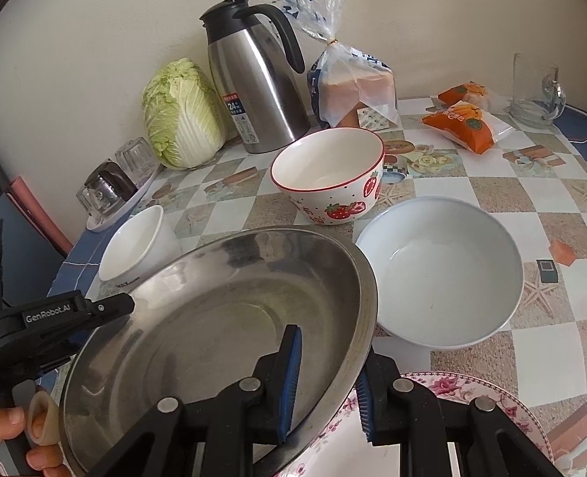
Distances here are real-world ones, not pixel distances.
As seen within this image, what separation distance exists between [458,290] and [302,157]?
0.212 m

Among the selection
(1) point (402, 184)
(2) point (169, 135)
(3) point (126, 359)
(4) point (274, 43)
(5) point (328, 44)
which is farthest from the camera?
(2) point (169, 135)

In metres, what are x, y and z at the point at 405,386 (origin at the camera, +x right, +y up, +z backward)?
(0.033, -0.044, -0.068)

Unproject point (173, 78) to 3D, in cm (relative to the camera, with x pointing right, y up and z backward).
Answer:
(-20.5, 26.8, -36.6)

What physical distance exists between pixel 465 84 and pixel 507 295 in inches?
15.50

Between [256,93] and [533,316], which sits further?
[256,93]

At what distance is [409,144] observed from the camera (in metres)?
0.328

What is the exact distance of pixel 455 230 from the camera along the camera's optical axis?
0.579 feet

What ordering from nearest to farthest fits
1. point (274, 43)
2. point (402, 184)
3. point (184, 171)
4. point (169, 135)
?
point (402, 184), point (274, 43), point (169, 135), point (184, 171)

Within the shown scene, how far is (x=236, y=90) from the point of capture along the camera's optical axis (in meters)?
0.370

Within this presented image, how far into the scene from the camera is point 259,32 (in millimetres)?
326

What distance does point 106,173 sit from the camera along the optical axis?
0.474 metres

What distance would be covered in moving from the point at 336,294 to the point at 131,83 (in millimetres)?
704

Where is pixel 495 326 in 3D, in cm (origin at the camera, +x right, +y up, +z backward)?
(10.8, -4.6, -11.1)

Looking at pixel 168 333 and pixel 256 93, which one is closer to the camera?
pixel 168 333

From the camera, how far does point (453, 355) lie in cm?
15.3

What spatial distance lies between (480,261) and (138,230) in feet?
1.292

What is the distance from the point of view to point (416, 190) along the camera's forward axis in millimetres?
269

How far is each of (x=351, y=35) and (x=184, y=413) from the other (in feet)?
1.766

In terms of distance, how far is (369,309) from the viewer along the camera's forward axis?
0.349 ft

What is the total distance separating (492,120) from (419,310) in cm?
28.1

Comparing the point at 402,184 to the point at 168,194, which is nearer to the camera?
the point at 402,184

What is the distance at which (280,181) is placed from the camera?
0.267 metres
